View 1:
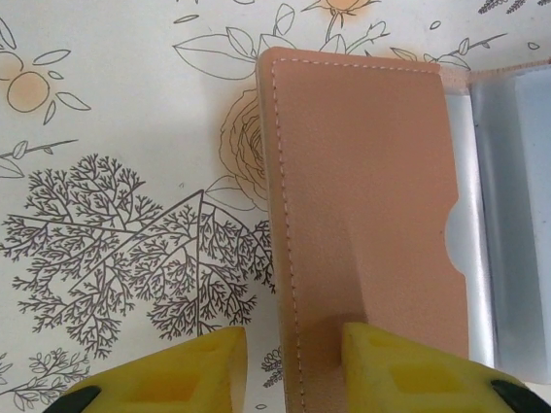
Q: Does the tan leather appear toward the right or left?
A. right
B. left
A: A
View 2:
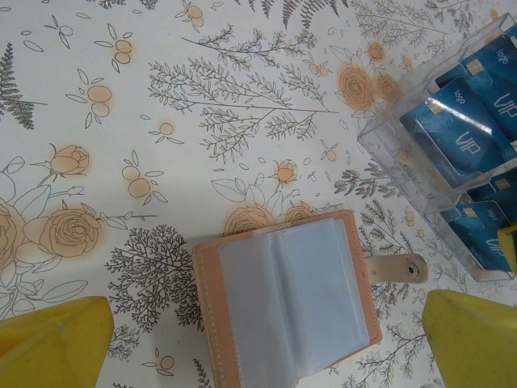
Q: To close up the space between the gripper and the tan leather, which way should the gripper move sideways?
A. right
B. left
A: A
